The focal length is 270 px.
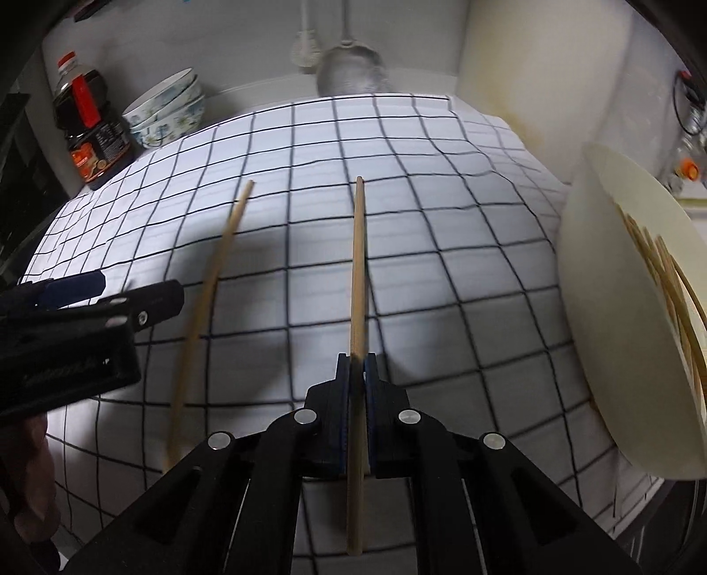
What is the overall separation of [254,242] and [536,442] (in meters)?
0.207

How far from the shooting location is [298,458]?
2.42 inches

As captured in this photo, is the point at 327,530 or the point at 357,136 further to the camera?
the point at 357,136

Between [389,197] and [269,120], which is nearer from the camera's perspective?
[389,197]

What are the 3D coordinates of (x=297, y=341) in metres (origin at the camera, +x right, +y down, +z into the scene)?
(-0.030, 0.021, 0.136)

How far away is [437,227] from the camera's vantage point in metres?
0.174

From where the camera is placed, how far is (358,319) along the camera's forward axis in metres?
0.139

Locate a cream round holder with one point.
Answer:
[609,309]

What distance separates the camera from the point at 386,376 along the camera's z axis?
0.415 feet

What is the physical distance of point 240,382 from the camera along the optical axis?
0.409 ft

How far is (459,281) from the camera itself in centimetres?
15.2

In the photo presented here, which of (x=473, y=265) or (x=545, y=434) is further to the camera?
(x=473, y=265)

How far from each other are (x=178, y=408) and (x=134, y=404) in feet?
0.124

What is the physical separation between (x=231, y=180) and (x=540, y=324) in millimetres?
266

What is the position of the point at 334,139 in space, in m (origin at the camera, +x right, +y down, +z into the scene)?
(-0.020, -0.164, 0.239)

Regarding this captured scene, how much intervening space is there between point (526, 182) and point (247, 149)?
28.6cm

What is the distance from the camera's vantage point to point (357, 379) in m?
0.122

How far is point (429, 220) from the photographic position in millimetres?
178
